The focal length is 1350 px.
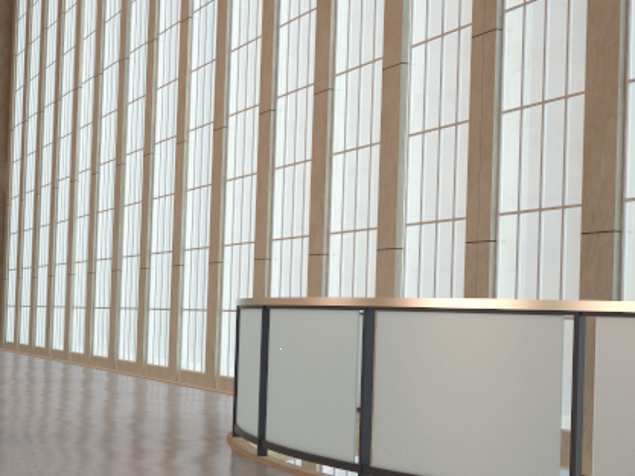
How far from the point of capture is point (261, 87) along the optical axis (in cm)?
3246

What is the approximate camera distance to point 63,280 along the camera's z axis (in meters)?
51.4

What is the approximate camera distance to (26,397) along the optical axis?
2320 centimetres

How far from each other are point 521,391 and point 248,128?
22.9 metres

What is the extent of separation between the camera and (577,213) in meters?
20.5

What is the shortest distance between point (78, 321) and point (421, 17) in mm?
26661

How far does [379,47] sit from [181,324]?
43.3ft

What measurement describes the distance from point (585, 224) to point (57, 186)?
35.8m

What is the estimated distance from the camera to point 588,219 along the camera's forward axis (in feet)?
65.7

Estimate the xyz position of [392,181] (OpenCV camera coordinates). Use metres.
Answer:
(1.39, -1.06, 25.85)

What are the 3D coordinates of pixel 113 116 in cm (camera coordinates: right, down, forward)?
(-696, -416, 4566)

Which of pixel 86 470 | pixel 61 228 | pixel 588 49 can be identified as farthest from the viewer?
pixel 61 228

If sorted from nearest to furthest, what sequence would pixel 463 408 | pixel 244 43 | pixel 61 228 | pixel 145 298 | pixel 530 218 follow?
pixel 463 408 → pixel 530 218 → pixel 244 43 → pixel 145 298 → pixel 61 228

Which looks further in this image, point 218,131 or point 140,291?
point 140,291

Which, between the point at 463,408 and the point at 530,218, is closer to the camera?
the point at 463,408

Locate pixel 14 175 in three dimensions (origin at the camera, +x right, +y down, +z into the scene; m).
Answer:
(-14.06, -2.92, 61.69)

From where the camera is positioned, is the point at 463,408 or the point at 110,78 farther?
the point at 110,78

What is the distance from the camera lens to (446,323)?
465 inches

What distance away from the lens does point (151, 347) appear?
40183 mm

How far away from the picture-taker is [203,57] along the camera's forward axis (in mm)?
37097

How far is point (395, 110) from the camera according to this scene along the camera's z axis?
25.9 metres

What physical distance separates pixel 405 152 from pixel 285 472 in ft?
42.5

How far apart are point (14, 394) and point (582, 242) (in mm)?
10408
